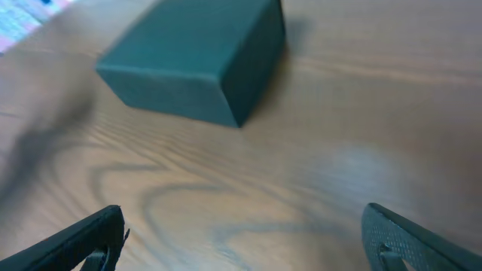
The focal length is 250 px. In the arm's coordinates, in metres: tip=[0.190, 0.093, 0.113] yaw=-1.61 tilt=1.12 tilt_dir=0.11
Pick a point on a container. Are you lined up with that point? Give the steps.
Container: pixel (195, 52)
Going straight down, the gripper lands: below the picture
Error right in the picture: about -0.063 m
Error up in the picture: about 0.202 m
Picture right, in the arm's axes = (cos(yaw), sin(yaw)) = (cos(-1.61), sin(-1.61)) = (-0.039, -0.999)
Picture up, in the arm's axes = (-sin(yaw), cos(yaw)) = (0.999, -0.039)
Move = error right * picture right + error up * picture up = -0.063 * (-0.039, -0.999) + 0.202 * (0.999, -0.039) = (0.204, 0.055) m
Goal = tip + move = (0.190, 0.093) + (0.204, 0.055) = (0.394, 0.148) m
Distance to move = sqrt(0.204^2 + 0.055^2) = 0.211 m
Lined up (within 0.02 m)? 0.211 >= 0.02, so no
